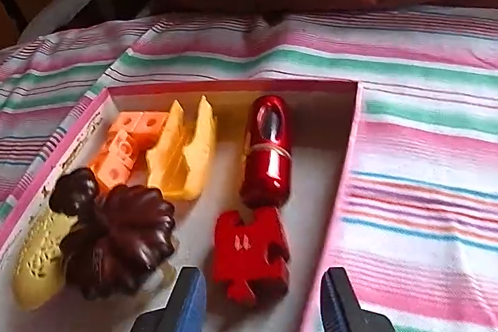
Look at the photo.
What's the grasp width for the red cylinder? Tell me briefly. Answer: It's about 2 centimetres across.
what is distance of the red cylinder to the camera
Tell me briefly. Answer: Close to 21 centimetres.
